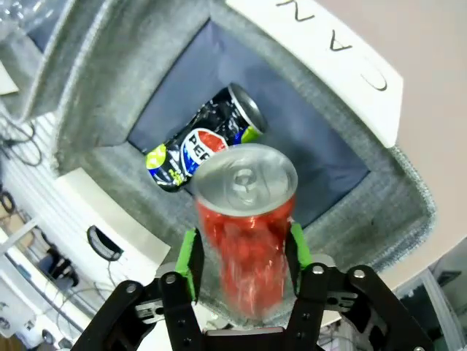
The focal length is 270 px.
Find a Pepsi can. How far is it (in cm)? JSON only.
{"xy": [229, 120], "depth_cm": 20.7}
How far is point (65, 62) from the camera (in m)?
0.191
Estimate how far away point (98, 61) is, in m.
0.180
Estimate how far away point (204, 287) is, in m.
0.254
